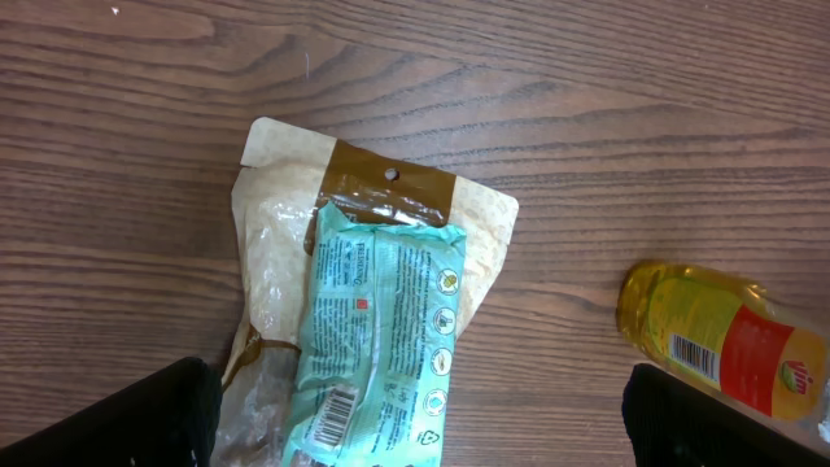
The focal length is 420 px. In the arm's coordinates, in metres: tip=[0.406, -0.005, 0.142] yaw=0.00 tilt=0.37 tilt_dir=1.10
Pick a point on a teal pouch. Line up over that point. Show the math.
Teal pouch: at (387, 267)
Spot straight below the gripper: (374, 278)
Error right in the picture ≈ 0.006 m
Error up in the picture ≈ 0.005 m
Picture right, in the arm's axes = (cos(yaw), sin(yaw)) = (cos(0.00), sin(0.00)) = (1.000, 0.000)
Picture up, in the arm's axes = (-sin(yaw), cos(yaw)) = (0.000, 1.000)
Move = error right * picture right + error up * picture up = 0.006 * (1.000, 0.000) + 0.005 * (0.000, 1.000) = (0.006, 0.005) m
Target = tip + move = (0.406, -0.005) + (0.006, 0.005) = (0.412, 0.000) m
Length of the move = sqrt(0.006^2 + 0.005^2) = 0.008 m
Lined up to begin with (within 0.02 m)? 0.008 < 0.02, so yes
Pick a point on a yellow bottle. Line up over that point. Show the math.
Yellow bottle: at (698, 317)
Spot straight below the gripper: (374, 278)
Error right in the picture ≈ 0.167 m
Error up in the picture ≈ -0.022 m
Picture right, in the arm's axes = (cos(yaw), sin(yaw)) = (cos(0.00), sin(0.00)) = (1.000, 0.000)
Picture up, in the arm's axes = (-sin(yaw), cos(yaw)) = (0.000, 1.000)
Move = error right * picture right + error up * picture up = 0.167 * (1.000, 0.000) + (-0.022) * (0.000, 1.000) = (0.167, -0.022) m
Target = tip + move = (0.406, -0.005) + (0.167, -0.022) = (0.573, -0.027) m
Length of the move = sqrt(0.167^2 + (-0.022)^2) = 0.168 m
Lined up to begin with (within 0.02 m)? 0.168 >= 0.02, so no
